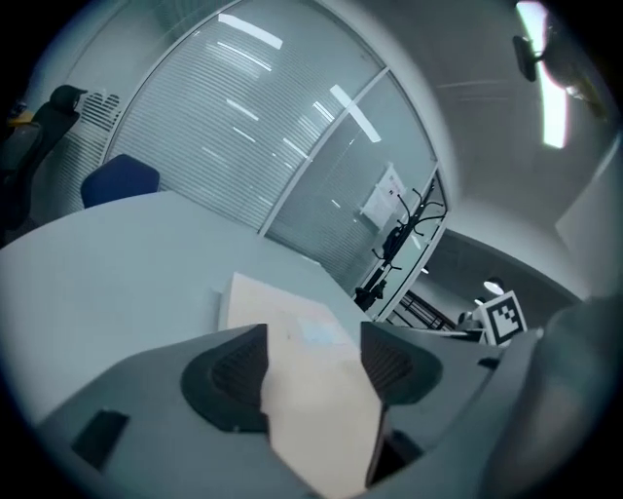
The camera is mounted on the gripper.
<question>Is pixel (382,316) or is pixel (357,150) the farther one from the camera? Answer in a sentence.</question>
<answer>My answer is pixel (382,316).</answer>
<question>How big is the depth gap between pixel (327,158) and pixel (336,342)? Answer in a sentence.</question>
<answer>That's about 0.555 metres.</answer>
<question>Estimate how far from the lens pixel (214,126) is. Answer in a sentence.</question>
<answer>It's 0.502 metres away.</answer>
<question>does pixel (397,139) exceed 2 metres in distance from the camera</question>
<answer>No</answer>
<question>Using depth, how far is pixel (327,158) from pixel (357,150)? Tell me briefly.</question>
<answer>Looks like 0.236 metres.</answer>
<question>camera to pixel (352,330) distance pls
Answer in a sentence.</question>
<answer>I'd say 0.431 metres.</answer>
